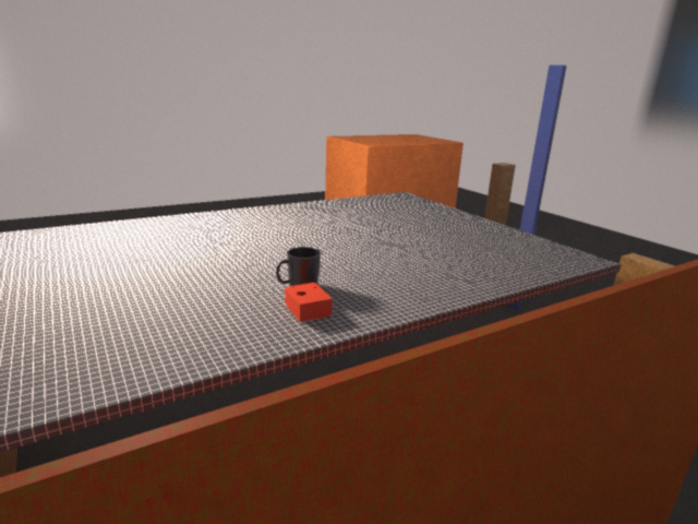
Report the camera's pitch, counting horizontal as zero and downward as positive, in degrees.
21
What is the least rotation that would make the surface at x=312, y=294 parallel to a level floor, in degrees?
0
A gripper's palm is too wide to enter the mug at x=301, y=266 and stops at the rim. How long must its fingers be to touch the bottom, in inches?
4
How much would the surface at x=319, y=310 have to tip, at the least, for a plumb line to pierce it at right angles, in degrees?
90
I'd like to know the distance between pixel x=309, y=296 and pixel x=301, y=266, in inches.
5
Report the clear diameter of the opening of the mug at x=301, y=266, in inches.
3
